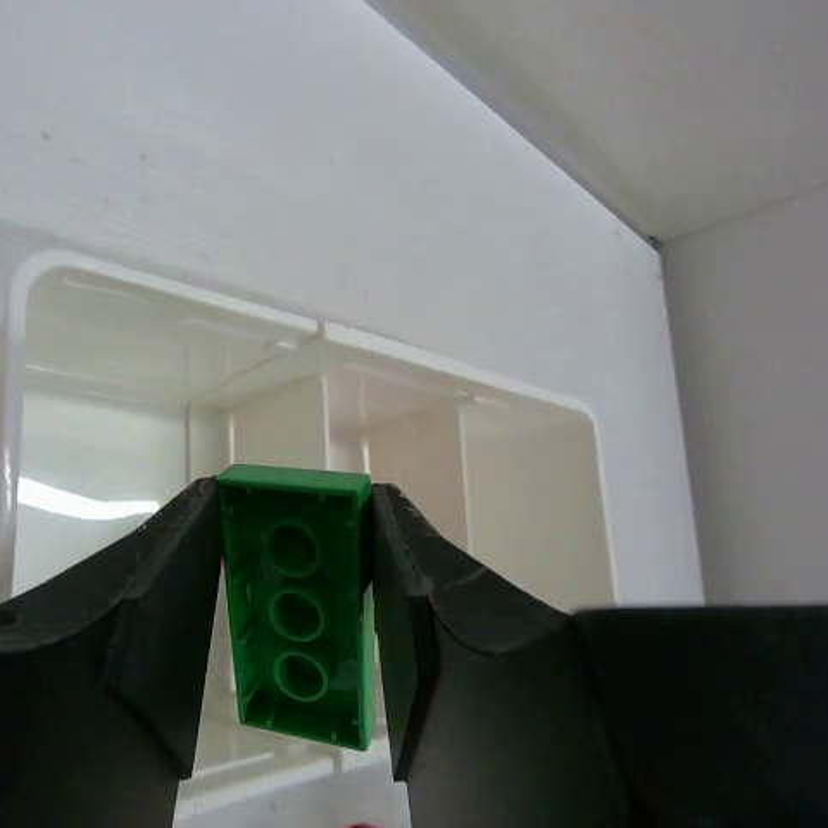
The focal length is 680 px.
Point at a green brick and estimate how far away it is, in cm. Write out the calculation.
Position in the image: (297, 630)
Endpoints: (294, 469), (297, 736)
Span in the image = √((297 - 294)² + (736 - 469)²) = 267 px
Physical span ≈ 6.0 cm
Depth = focal length × physical span / span in the image = 680 × 6.0 / 267 = 15.3 cm
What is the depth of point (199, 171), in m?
0.327
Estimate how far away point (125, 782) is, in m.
0.077
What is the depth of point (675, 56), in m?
0.536
